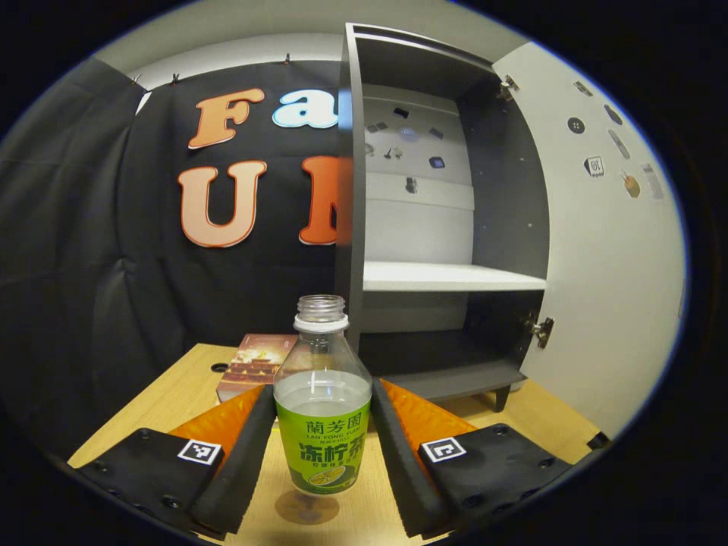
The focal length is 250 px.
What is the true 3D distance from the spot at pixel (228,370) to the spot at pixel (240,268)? The Euclidean distance from the spot at pixel (228,370) to the spot at pixel (240,268) measures 40.3 cm.
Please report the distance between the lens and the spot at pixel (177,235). The spot at pixel (177,235) is at a depth of 64.7 cm.
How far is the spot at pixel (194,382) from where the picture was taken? The spot at pixel (194,382) sits 44.7 cm from the camera.
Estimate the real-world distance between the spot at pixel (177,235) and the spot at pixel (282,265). The actual distance between the spot at pixel (177,235) and the spot at pixel (282,265) is close to 41.7 cm.
